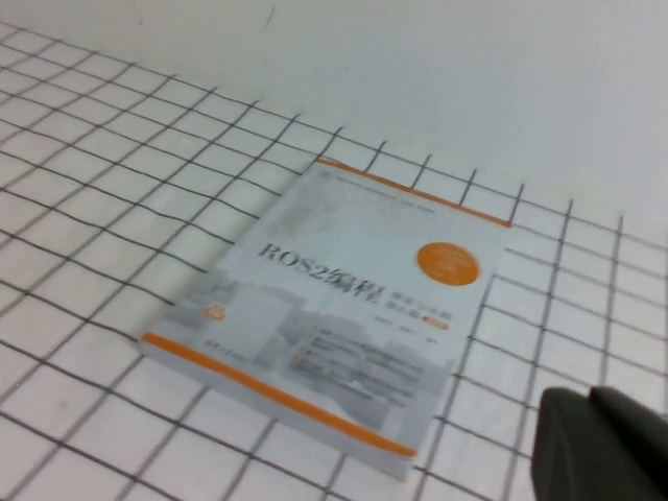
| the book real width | 18.5 centimeters |
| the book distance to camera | 43.6 centimeters |
